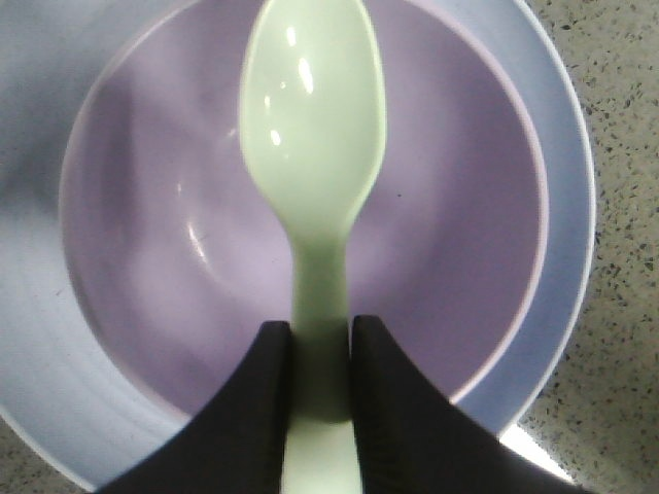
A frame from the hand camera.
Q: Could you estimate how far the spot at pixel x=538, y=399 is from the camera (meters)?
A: 0.207 meters.
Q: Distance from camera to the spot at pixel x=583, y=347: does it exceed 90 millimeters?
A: Yes.
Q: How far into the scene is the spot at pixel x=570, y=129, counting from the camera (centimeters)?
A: 18.2 centimeters.
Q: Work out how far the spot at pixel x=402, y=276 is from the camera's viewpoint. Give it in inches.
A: 7.3 inches.
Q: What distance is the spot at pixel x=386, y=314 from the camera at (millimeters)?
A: 181 millimeters.
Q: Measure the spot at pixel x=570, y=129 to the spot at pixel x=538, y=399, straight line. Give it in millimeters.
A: 108 millimeters.
